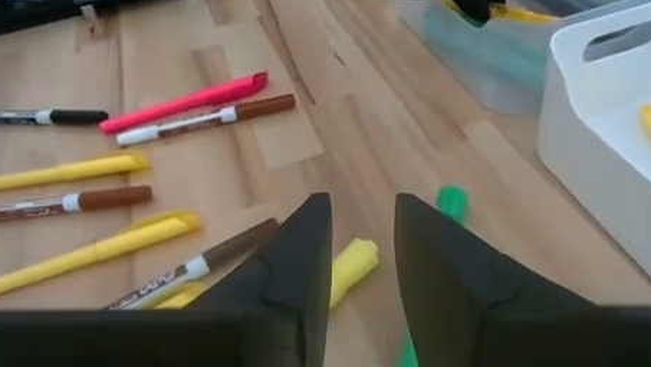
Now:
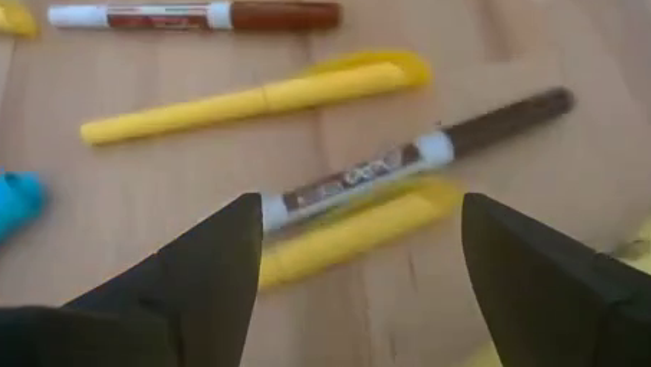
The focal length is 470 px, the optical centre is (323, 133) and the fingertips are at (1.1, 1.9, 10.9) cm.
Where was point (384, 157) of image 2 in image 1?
[165, 274]
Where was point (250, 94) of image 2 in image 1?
[85, 250]
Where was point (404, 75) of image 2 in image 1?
[184, 224]
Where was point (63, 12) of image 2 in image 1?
out of view
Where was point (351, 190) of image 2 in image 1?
[143, 298]
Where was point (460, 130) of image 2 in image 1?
[211, 251]
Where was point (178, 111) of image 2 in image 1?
[35, 269]
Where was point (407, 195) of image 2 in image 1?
[177, 295]
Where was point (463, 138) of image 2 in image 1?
[212, 256]
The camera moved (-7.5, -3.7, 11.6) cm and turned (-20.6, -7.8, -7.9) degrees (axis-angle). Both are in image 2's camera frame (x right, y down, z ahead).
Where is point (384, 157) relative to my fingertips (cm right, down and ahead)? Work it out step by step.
In image 1: (165, 274)
Lens distortion: small
Corrected for the turn = (165, 274) rotated by (20.6, 7.8, 7.9) degrees = (233, 82)
Parallax in x = 233 − 384 = -151 px
Pixels from centre = 233 − 323 = -90 px
Depth = (focal length × move right − pixels from centre × move ahead) / parallax = (470 × (-7.5) − (-90) × 11.6) / (-151) = (-3525 − (-1044)) / (-151) = -2481 / (-151) = 16.4 cm
Right of the camera = (x − centre x) × depth / focal length = (384 − 323) × 16.4 / 470 = 2.1 cm
Down from the camera = (y − centre y) × depth / focal length = (157 − 133) × 16.4 / 470 = 0.8 cm
Offset = (right, down, depth) − fingertips = (2.1, 0.8, 16.4) − (1.1, 1.9, 10.9) = (1.0, -1.1, 5.5) cm
Is that point where the fingertips would close? no
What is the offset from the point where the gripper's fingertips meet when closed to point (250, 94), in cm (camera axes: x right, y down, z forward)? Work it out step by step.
In image 1: (85, 250)
Lens distortion: small
Corrected for the turn = (85, 250) rotated by (20.6, 7.8, 7.9) degrees = (162, 50)
Parallax in x = 162 − 250 = -88 px
Pixels from centre = 162 − 323 = -161 px
Depth = (focal length × move right − pixels from centre × move ahead) / parallax = (470 × (-7.5) − (-161) × 11.6) / (-88) = (-3525 − (-1867.6)) / (-88) = -1657.4 / (-88) = 18.8 cm
Right of the camera = (x − centre x) × depth / focal length = (250 − 323) × 18.8 / 470 = -2.9 cm
Down from the camera = (y − centre y) × depth / focal length = (94 − 133) × 18.8 / 470 = -1.6 cm
Offset = (right, down, depth) − fingertips = (-2.9, -1.6, 18.8) − (1.1, 1.9, 10.9) = (-4.0, -3.5, 7.9) cm
Is that point where the fingertips would close? no
